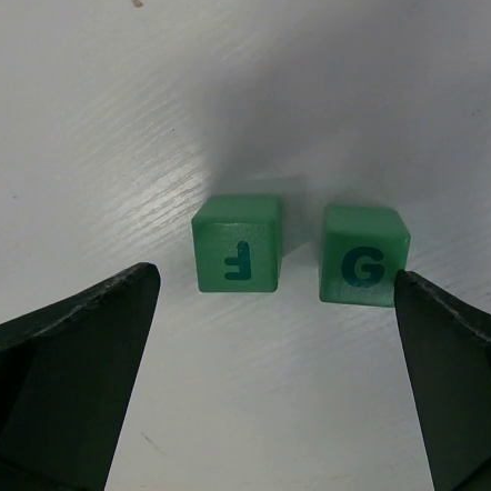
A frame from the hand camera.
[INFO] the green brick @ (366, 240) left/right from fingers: 32 millimeters right
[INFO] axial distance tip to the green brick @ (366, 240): 11 millimeters
